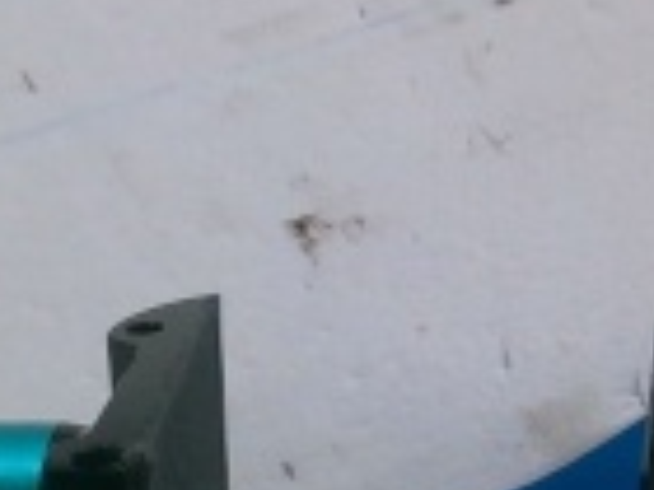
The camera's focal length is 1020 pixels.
> Which of these two is further from the camera: point <427, 431>, point <362, 156>?
point <362, 156>
> What's the distance from my viewpoint to point <30, 86>? (Unit: centimetres)
18.4
> Along the viewing direction, how far away is point <170, 30>? (Unit: centimetres)
19.8
